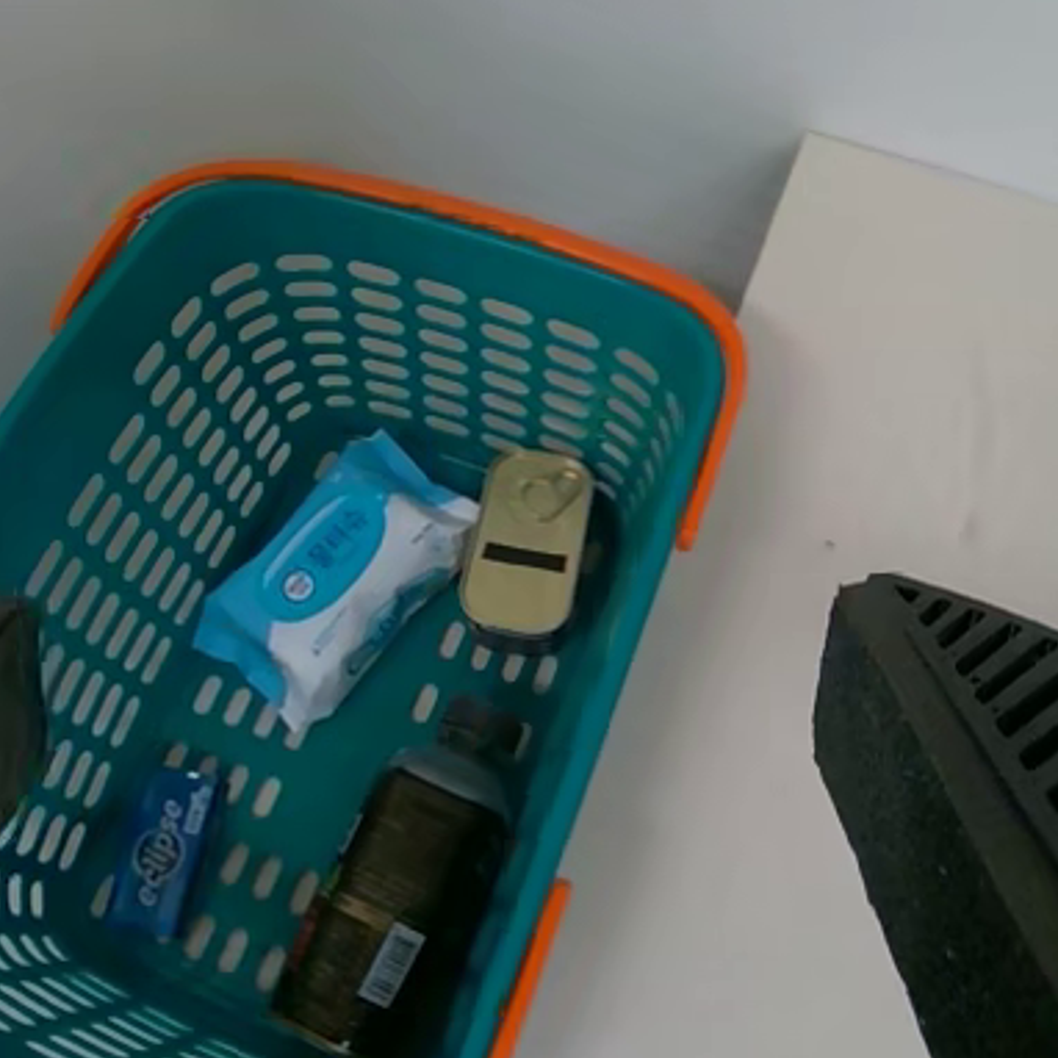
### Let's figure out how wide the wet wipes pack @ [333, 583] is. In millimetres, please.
Approximately 78 mm

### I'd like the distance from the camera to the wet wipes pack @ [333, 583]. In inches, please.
Approximately 21.2 in

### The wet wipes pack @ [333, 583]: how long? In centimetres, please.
Approximately 14.1 cm

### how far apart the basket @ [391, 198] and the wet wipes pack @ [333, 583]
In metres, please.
Approximately 0.188 m

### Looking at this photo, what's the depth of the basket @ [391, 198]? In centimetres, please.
Approximately 47.9 cm

